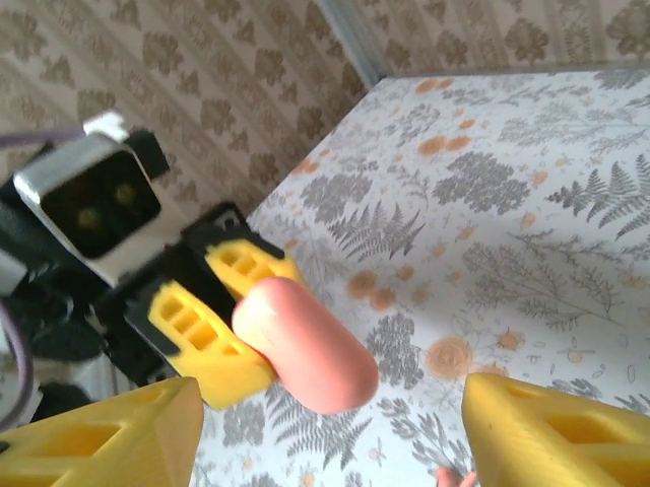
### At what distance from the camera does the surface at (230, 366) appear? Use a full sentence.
From the look of it, the surface at (230, 366) is 14.7 centimetres from the camera.

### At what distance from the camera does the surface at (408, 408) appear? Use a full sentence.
From the look of it, the surface at (408, 408) is 34.3 centimetres from the camera.

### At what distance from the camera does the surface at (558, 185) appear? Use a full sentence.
From the look of it, the surface at (558, 185) is 40.3 centimetres from the camera.

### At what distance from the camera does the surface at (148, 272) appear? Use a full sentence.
From the look of it, the surface at (148, 272) is 19.1 centimetres from the camera.

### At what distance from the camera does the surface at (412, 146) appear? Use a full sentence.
From the look of it, the surface at (412, 146) is 59.5 centimetres from the camera.

